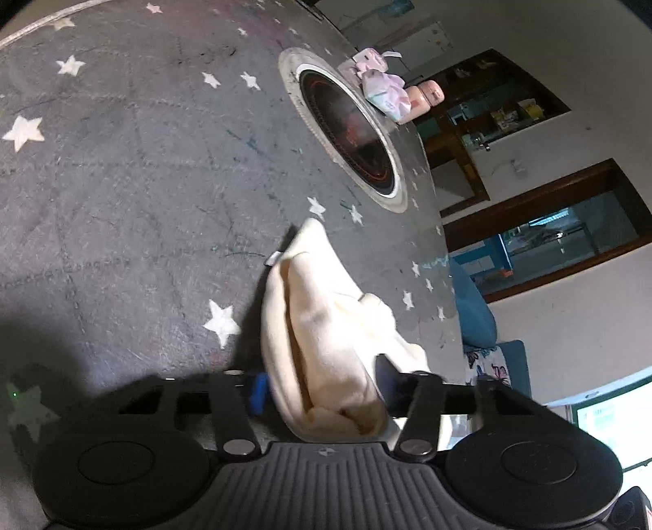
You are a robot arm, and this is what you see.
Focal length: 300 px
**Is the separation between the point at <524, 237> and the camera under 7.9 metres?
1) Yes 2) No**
1) Yes

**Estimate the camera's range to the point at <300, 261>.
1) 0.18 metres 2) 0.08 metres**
1) 0.18 metres

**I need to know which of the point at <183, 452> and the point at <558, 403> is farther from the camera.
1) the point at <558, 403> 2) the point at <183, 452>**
1) the point at <558, 403>

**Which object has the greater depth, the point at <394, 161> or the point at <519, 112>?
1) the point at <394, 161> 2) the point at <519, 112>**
2) the point at <519, 112>

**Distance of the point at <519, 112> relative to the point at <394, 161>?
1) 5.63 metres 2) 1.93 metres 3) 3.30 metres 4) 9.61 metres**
3) 3.30 metres

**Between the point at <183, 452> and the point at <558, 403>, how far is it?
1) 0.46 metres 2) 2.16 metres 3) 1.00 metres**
2) 2.16 metres

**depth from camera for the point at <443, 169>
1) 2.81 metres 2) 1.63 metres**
1) 2.81 metres

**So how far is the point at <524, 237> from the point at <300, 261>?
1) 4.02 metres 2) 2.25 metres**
1) 4.02 metres

